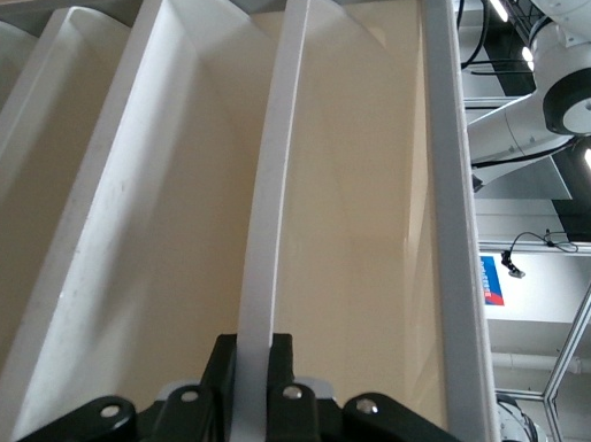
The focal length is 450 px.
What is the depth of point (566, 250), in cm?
165.8
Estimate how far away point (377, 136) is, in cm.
28.9
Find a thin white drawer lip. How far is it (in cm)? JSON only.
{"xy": [260, 255], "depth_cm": 15.9}
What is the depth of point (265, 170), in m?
0.177
